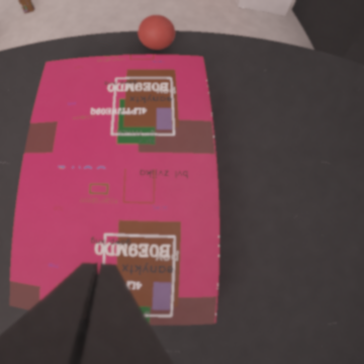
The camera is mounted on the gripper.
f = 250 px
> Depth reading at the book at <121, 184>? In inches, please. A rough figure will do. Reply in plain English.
I'd say 7 in.
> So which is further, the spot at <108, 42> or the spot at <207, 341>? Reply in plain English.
It's the spot at <108, 42>.
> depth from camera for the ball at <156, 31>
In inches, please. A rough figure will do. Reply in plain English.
Maybe 8 in.
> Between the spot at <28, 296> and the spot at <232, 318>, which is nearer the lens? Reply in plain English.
Going with the spot at <28, 296>.
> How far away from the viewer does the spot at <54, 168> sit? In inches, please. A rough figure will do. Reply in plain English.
Depth: 7 in.
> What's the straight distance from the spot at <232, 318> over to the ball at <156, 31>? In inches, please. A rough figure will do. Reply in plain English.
Just about 11 in.
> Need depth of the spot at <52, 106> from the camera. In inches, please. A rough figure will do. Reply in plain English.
Somewhere near 7 in.
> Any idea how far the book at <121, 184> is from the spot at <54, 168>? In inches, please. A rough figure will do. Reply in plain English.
Roughly 2 in.
